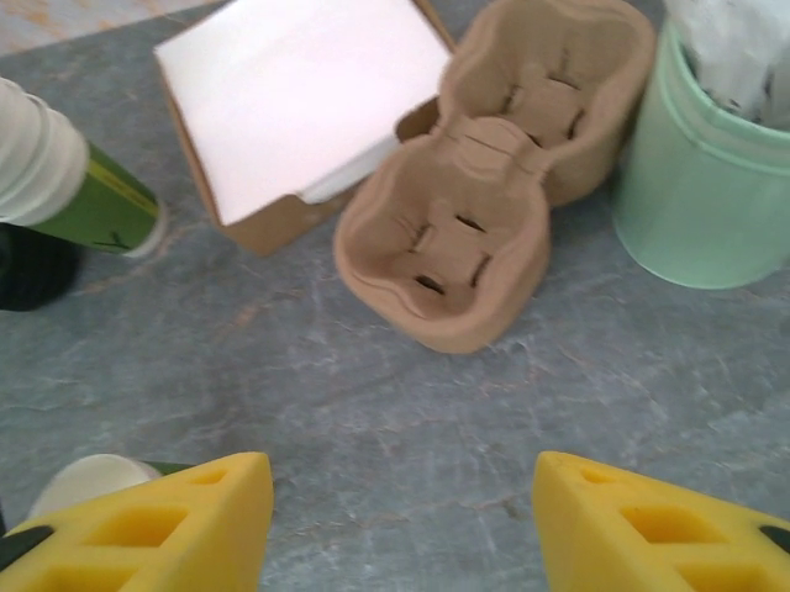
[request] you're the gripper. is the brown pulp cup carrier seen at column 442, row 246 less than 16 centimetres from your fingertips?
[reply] no
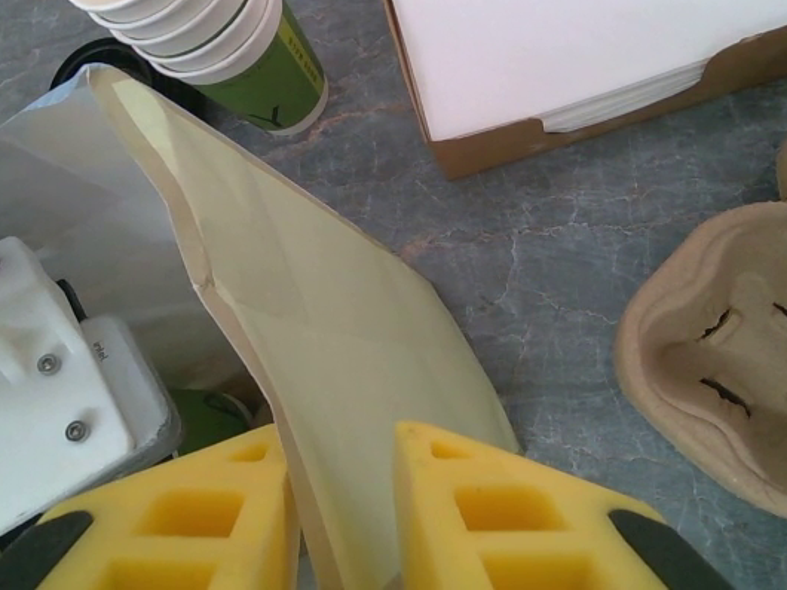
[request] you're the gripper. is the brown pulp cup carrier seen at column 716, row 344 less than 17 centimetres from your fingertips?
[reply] no
